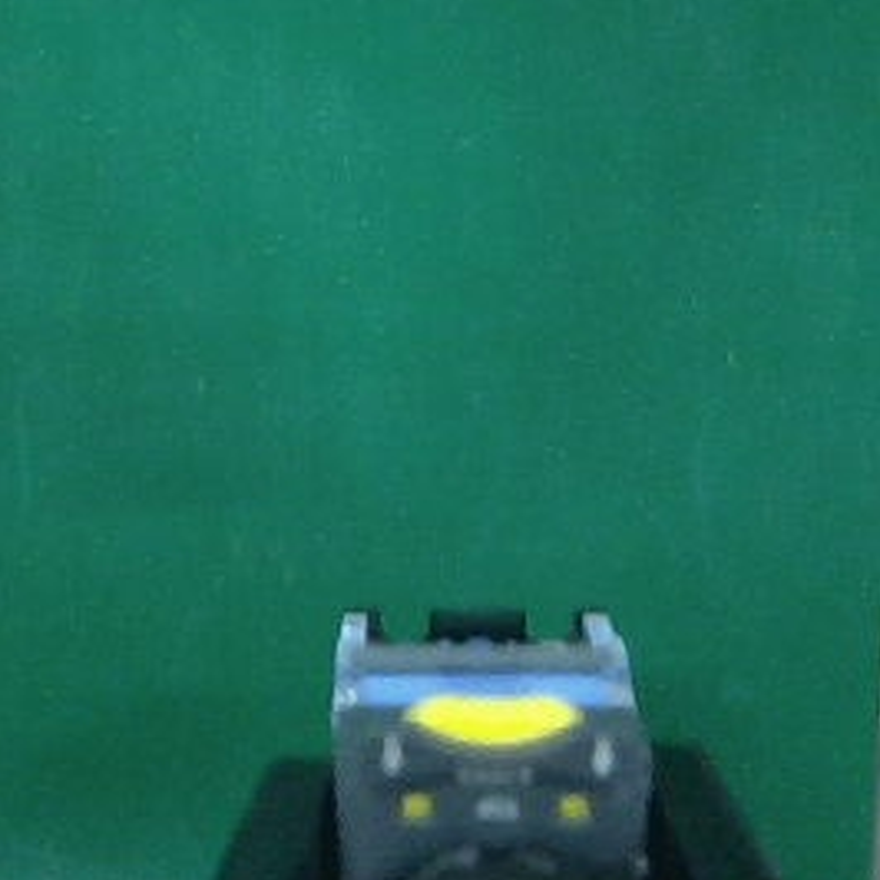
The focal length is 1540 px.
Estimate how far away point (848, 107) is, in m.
0.197
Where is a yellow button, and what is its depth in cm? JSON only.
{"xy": [471, 719], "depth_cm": 14.5}
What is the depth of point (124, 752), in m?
0.211
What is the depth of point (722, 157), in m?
0.198
